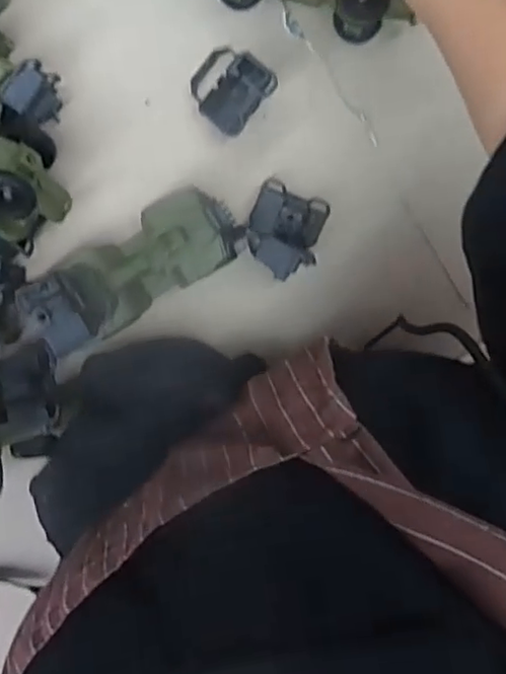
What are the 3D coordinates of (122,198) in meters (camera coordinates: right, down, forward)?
(-0.133, -0.141, 0.650)

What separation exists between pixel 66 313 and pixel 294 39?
0.339m

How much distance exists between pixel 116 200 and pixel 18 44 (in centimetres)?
16.9

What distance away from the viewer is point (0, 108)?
569 mm

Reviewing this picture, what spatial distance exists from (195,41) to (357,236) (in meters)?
0.247

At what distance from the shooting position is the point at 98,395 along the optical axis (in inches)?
23.66

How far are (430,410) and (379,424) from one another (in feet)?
0.070

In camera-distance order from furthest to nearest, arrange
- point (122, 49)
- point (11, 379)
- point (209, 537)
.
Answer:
point (122, 49)
point (11, 379)
point (209, 537)

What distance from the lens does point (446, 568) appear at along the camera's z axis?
19.0cm

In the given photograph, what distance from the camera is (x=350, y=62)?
60.7cm

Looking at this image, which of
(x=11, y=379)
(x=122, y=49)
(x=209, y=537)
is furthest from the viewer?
(x=122, y=49)

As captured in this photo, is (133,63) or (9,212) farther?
(133,63)

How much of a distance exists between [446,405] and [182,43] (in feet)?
1.661

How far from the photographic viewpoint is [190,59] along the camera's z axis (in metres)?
0.623

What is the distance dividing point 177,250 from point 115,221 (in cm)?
12.1

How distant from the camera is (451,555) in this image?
19.3 centimetres

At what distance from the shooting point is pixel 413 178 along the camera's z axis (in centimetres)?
59.1

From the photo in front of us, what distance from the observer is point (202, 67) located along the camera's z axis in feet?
1.997

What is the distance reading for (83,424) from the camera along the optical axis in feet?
1.984

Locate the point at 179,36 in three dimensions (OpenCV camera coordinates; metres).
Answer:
(-0.071, -0.291, 0.622)

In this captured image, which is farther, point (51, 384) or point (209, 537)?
point (51, 384)

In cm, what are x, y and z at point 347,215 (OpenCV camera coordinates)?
(9.1, -11.8, 61.5)
